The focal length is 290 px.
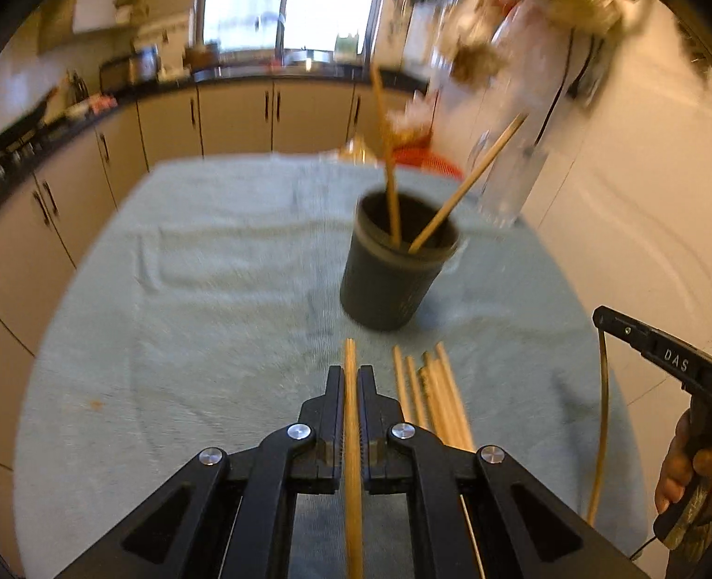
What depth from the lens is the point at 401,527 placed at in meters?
0.15

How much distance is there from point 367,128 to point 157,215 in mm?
1202

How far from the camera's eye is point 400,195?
23.1cm

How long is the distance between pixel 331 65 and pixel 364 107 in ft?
1.11

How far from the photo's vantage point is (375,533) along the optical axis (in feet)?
0.46

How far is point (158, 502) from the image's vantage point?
1.53 inches

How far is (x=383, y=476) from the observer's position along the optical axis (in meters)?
0.06

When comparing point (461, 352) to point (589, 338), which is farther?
point (589, 338)

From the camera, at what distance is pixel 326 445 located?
2.72 inches

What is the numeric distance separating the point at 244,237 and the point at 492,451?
12.40 inches

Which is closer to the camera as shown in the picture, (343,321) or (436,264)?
(436,264)

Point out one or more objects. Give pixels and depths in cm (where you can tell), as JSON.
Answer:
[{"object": "grey-green towel", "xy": [189, 316], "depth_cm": 22.9}, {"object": "black perforated holder", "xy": [390, 287], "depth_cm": 21.3}, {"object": "wooden chopstick", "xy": [353, 492]}]

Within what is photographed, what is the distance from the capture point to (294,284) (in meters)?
0.28

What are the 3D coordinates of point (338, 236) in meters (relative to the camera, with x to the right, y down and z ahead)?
(-0.020, -0.063, 0.335)

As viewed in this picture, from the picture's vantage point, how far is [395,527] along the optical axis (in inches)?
5.72

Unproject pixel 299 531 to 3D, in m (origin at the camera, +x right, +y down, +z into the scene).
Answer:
(-0.036, 0.158, 0.135)

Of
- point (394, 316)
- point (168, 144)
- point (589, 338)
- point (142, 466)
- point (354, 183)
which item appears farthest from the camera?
point (168, 144)

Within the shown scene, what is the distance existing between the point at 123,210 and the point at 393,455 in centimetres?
46.7
